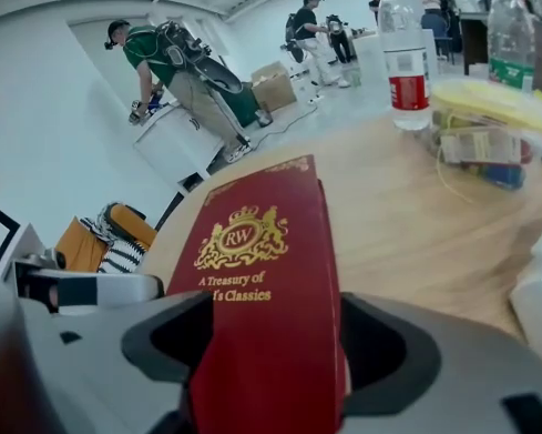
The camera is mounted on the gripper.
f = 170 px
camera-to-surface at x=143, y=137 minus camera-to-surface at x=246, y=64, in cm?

That's about -249.1 cm.

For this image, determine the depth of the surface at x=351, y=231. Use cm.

Close to 16.1 cm.

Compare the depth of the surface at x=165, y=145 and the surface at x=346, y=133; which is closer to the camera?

The surface at x=346, y=133, I think.

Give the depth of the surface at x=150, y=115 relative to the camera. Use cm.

I'd estimate 105.8 cm.

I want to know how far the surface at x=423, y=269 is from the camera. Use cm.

Around 10.7 cm.

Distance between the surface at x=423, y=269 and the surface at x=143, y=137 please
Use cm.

Looks like 179.3 cm.

